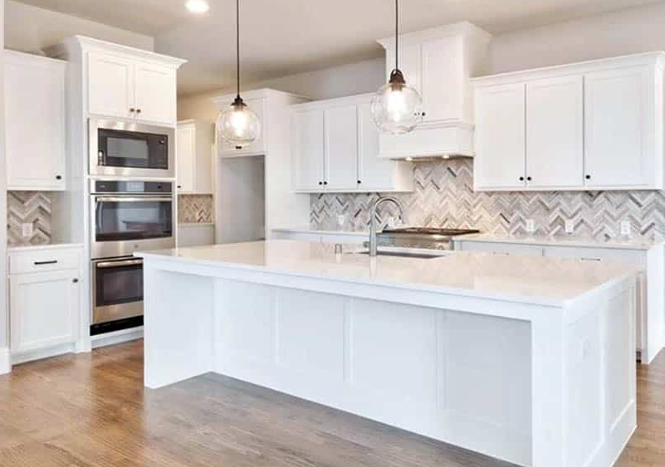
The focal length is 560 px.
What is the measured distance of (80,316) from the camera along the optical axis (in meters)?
4.56

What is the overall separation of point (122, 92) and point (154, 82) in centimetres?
34

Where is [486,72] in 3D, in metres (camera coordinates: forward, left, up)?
(5.24, -1.45, 1.52)

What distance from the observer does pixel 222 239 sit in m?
6.96

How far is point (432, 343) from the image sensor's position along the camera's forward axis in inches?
109

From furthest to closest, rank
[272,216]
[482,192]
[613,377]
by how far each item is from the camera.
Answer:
1. [272,216]
2. [482,192]
3. [613,377]

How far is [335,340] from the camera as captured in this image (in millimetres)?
3176

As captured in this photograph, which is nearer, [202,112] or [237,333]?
[237,333]

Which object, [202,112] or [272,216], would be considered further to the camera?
[202,112]

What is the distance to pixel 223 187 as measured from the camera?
6.89 metres

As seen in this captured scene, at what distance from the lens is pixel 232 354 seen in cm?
380

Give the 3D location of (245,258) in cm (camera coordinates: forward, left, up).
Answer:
(314, 49, -14)

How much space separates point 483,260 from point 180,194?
572cm

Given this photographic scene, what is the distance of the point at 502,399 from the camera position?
8.41 feet

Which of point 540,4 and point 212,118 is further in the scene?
point 212,118

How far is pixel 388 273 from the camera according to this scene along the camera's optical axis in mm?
2508

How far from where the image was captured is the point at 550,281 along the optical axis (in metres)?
2.24

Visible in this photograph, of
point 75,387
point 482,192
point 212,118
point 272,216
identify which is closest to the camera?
point 75,387

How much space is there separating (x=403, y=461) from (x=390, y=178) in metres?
3.50

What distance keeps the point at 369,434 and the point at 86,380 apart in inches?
82.9

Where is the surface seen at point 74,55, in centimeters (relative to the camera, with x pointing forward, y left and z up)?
(451, 208, 144)

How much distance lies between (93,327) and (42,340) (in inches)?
16.1

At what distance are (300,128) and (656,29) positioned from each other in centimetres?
357
